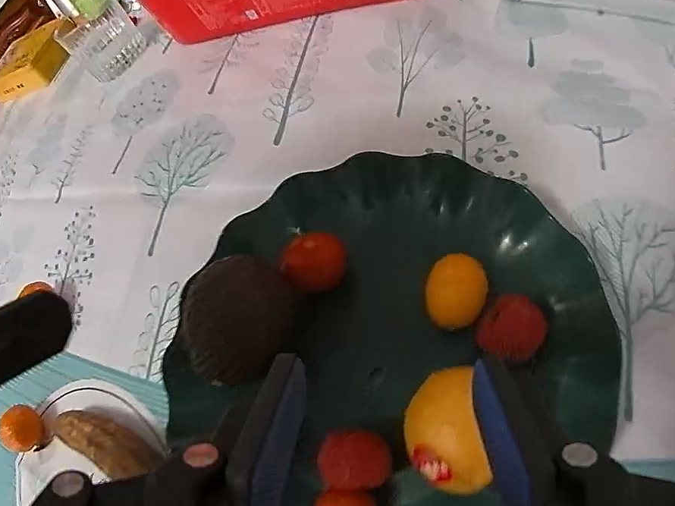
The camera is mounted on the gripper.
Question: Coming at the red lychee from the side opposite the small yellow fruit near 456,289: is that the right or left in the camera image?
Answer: left

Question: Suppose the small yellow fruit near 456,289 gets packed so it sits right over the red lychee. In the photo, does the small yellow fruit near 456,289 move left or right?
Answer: left

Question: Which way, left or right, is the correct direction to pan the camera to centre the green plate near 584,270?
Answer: right

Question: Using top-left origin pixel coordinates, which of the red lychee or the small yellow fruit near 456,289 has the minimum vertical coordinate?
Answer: the small yellow fruit

